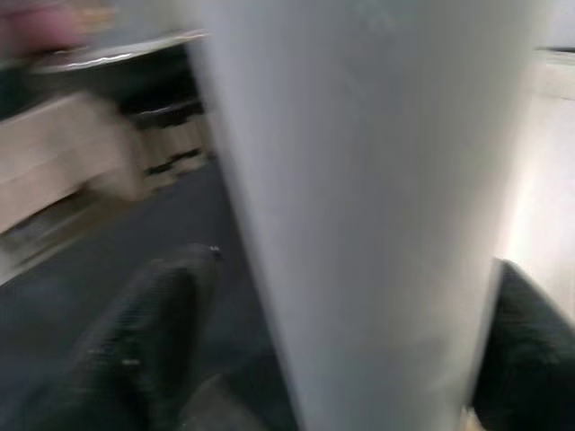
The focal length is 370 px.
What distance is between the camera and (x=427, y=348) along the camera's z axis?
0.059 meters

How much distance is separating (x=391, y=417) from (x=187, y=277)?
0.049m

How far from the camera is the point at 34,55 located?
0.825 m

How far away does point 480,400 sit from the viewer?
0.067 metres

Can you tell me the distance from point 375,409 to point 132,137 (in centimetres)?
96.5

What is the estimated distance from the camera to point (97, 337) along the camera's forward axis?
6.1 centimetres

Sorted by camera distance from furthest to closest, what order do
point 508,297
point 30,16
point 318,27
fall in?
1. point 30,16
2. point 508,297
3. point 318,27

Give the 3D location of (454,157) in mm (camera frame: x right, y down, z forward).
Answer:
(23, -8, 51)

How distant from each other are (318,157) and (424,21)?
2.1 cm

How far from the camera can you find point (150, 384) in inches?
2.52

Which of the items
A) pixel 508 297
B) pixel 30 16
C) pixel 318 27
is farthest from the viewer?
pixel 30 16

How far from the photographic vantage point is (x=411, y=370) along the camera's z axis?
0.061 metres

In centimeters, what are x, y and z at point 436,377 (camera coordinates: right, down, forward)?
(2.5, 2.8, 6.2)

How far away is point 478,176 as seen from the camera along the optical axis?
5.3 cm

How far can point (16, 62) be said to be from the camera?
0.821 m

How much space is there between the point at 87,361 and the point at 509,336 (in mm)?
71

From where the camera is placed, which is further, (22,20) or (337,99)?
(22,20)

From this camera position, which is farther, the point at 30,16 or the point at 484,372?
the point at 30,16

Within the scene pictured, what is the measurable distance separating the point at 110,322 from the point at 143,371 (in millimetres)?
10

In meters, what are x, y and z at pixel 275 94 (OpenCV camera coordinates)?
(-0.002, -0.016, 0.050)

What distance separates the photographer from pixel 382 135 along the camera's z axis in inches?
1.94

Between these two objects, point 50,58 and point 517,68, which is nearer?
point 517,68

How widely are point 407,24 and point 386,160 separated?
0.056ft
